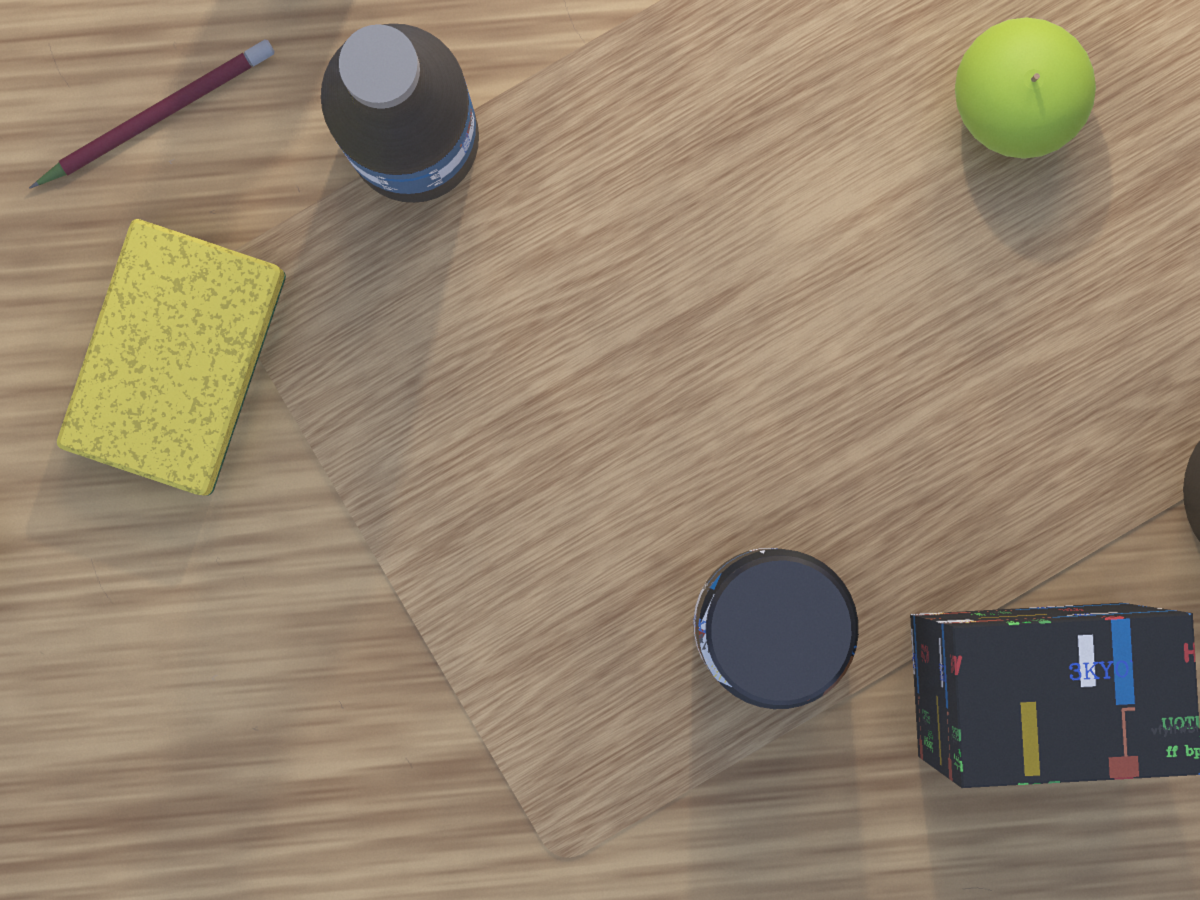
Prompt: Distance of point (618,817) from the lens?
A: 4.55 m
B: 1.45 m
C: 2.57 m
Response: B: 1.45 m

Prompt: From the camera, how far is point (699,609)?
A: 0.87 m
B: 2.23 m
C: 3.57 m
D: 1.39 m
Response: D: 1.39 m

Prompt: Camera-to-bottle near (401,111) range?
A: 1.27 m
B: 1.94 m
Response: A: 1.27 m

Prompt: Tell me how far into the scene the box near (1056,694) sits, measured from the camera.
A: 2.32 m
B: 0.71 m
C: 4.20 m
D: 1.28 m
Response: D: 1.28 m

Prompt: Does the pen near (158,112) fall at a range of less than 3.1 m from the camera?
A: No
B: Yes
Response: B: Yes

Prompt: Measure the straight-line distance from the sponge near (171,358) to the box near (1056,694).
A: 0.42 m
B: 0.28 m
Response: A: 0.42 m

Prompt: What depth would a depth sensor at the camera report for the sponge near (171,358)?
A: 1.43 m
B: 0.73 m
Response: A: 1.43 m

